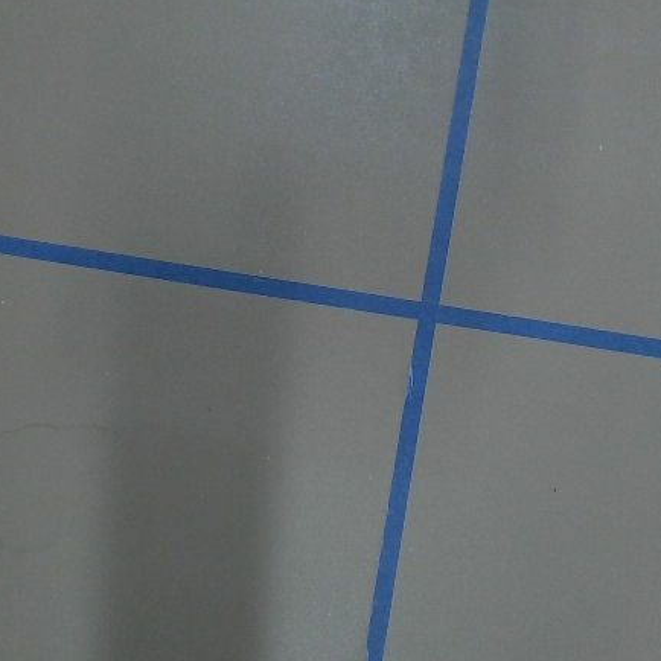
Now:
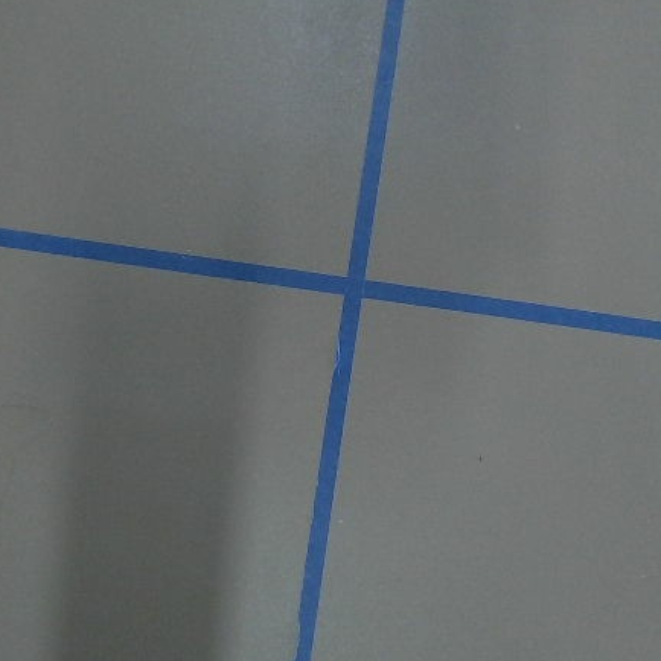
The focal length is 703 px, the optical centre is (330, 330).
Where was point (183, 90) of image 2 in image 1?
[256, 107]
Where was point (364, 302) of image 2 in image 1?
[439, 327]
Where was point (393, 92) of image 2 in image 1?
[472, 110]
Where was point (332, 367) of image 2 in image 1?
[405, 393]
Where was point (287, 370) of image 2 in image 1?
[358, 396]
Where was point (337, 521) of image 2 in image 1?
[407, 548]
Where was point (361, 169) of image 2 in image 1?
[438, 191]
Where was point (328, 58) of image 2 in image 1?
[405, 74]
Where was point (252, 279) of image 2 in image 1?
[324, 302]
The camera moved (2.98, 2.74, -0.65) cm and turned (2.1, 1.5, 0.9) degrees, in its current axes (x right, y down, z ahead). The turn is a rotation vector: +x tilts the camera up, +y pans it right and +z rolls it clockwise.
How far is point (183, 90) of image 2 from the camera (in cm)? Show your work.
In image 1: (256, 107)
Lens distortion: small
Without the rotation = (256, 107) rotated by (-2.1, -1.5, -0.9) degrees = (235, 136)
Disparity in x = 235 − 183 = 52 px
Pixels from centre = 235 − 330 = -95 px
Depth = (focal length × move right − pixels from centre × move ahead) / disparity = (703 × 2.98 − (-95) × (-0.65)) / 52 = (2094.94 − 61.75) / 52 = 2033.19 / 52 = 39.1 cm
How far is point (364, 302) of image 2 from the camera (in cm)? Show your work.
In image 1: (439, 327)
Lens distortion: small
Without the rotation = (439, 327) rotated by (-2.1, -1.5, -0.9) degrees = (420, 351)
Disparity in x = 420 − 364 = 56 px
Pixels from centre = 420 − 330 = 90 px
Depth = (focal length × move right − pixels from centre × move ahead) / disparity = (703 × 2.98 − 90 × (-0.65)) / 56 = (2094.94 − (-58.5)) / 56 = 2153.44 / 56 = 38.5 cm
